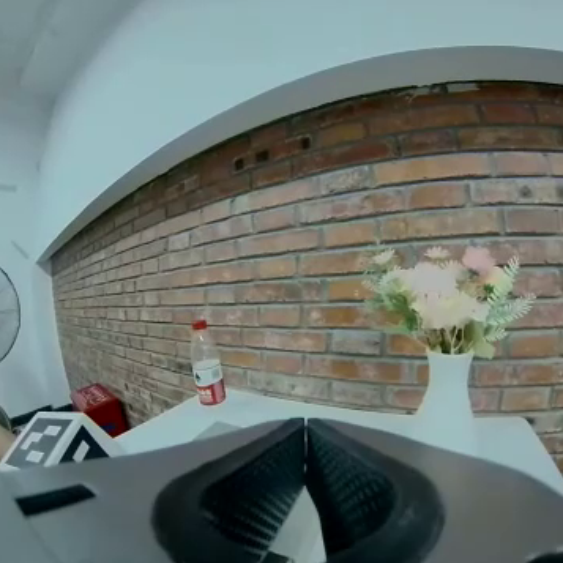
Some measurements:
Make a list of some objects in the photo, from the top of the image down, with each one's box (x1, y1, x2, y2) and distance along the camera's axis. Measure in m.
1. flower bouquet: [364, 246, 535, 360], 0.229 m
2. plastic bottle: [191, 319, 226, 405], 0.471 m
3. white flower vase: [413, 352, 479, 454], 0.254 m

